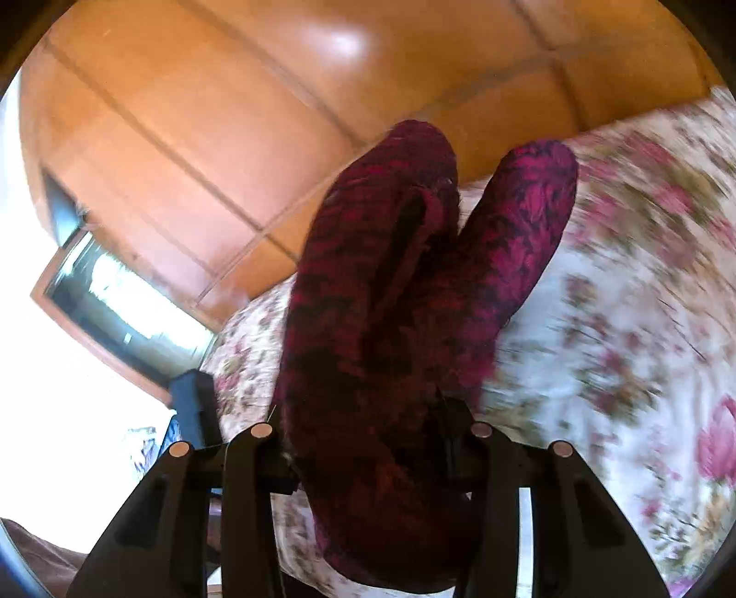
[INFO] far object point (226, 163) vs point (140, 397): point (140, 397)
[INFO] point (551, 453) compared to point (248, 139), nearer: point (551, 453)
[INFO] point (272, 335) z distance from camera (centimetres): 60.8
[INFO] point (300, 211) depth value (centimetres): 63.1
